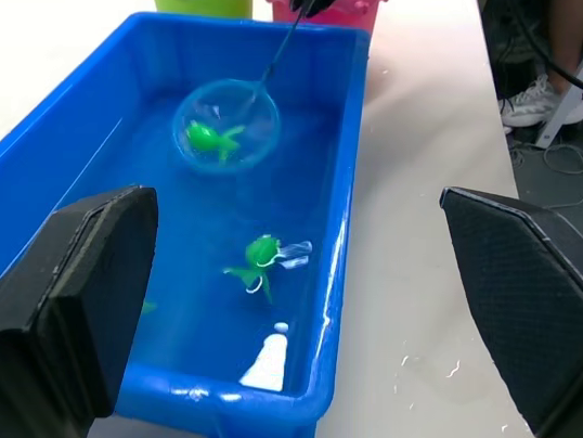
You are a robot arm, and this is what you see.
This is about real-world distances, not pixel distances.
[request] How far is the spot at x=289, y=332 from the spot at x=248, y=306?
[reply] Somewhere around 2.6 cm.
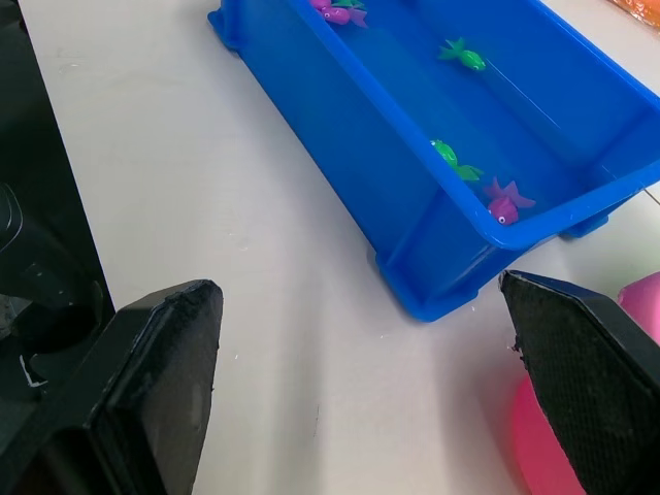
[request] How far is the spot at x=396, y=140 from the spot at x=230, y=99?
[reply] Somewhere around 15.5 cm.
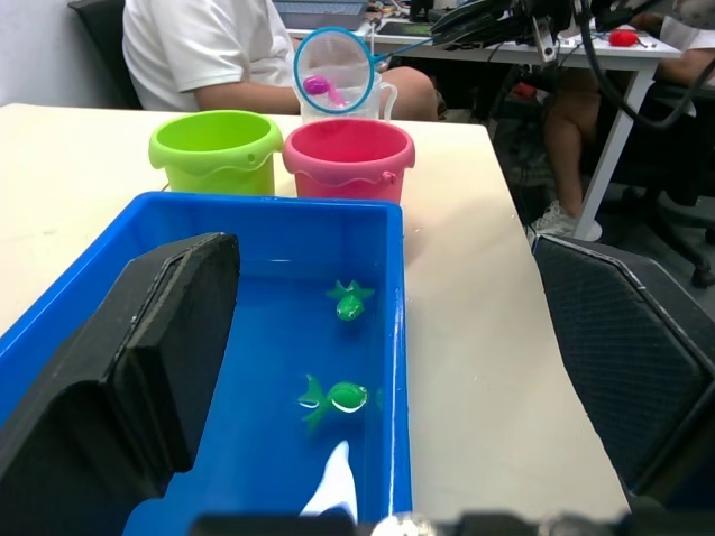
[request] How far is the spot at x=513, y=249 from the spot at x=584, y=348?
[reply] Somewhere around 35.5 cm.
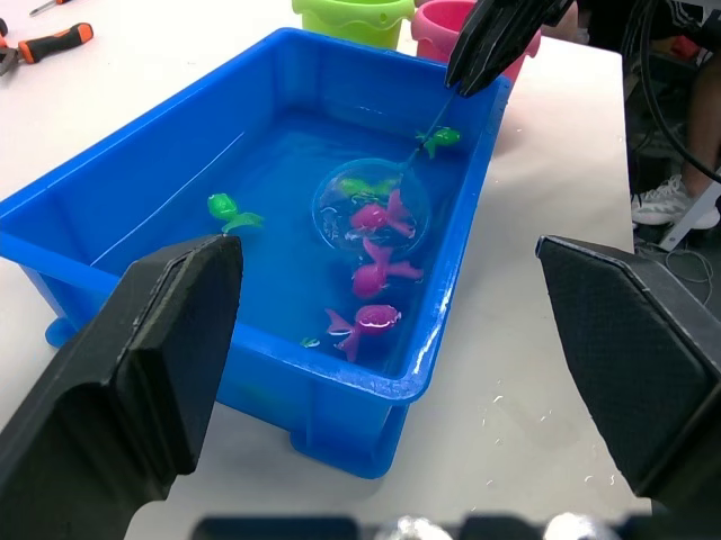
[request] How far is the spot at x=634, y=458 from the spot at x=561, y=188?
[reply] Somewhere around 36.6 cm.
